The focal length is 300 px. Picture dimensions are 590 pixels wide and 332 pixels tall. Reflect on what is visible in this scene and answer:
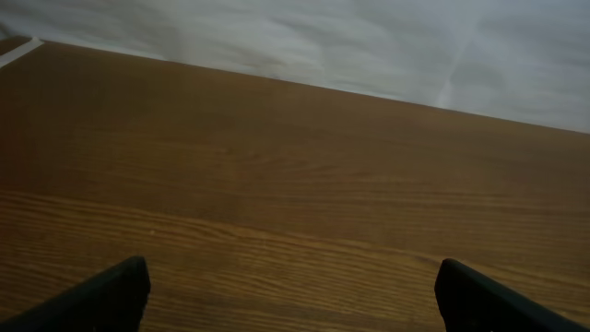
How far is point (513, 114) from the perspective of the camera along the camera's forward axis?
609mm

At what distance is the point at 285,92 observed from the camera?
56.0 cm

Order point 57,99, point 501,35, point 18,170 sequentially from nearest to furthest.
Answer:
1. point 18,170
2. point 57,99
3. point 501,35

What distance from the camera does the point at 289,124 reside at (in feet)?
1.522

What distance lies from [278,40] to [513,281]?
1.659 feet

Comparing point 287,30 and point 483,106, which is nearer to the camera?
point 287,30

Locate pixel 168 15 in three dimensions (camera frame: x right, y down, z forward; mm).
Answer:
(-223, -281, 551)

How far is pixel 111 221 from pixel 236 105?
27.6 centimetres

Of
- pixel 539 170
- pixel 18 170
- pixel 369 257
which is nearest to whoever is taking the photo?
pixel 369 257

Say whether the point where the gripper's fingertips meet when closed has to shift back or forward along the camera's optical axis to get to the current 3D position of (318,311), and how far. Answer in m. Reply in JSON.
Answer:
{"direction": "forward", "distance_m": 0.138}

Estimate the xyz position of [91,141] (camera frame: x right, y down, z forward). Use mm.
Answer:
(-242, -31, 365)

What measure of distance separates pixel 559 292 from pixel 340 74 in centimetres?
46.2

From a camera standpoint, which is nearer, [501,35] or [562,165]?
[562,165]

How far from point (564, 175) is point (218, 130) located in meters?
0.532

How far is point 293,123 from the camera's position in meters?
0.471

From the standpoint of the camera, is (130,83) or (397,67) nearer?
(130,83)

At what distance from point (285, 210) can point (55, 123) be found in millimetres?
323

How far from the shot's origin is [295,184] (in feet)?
1.158

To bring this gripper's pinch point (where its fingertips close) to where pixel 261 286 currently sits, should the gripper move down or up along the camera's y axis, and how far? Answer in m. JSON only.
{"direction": "down", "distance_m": 0.062}

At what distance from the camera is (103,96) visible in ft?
1.496

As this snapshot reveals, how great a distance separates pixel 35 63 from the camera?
20.26 inches

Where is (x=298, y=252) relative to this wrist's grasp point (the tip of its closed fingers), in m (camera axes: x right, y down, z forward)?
(0.009, 0.044, 0.181)

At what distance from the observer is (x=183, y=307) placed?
22.3 centimetres

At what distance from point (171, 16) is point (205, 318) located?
53.7cm

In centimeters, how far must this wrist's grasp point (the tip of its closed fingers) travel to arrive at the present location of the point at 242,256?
17.9

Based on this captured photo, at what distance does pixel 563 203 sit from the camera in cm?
39.8

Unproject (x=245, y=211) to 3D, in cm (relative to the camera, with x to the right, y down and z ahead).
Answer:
(-4.4, 4.6, 30.8)
